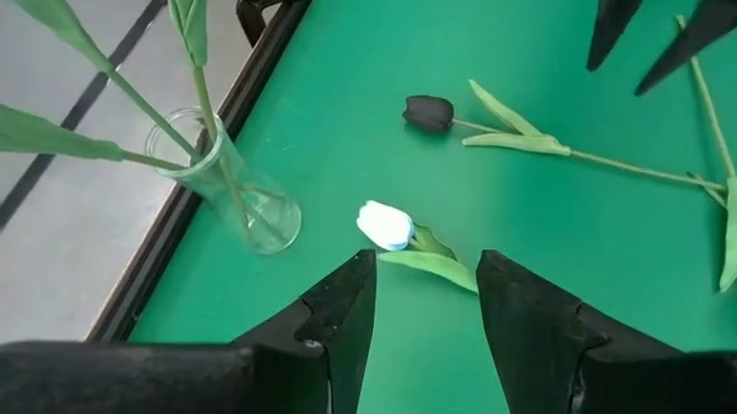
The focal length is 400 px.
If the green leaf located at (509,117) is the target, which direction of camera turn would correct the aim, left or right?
right

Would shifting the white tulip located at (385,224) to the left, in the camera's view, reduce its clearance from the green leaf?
no

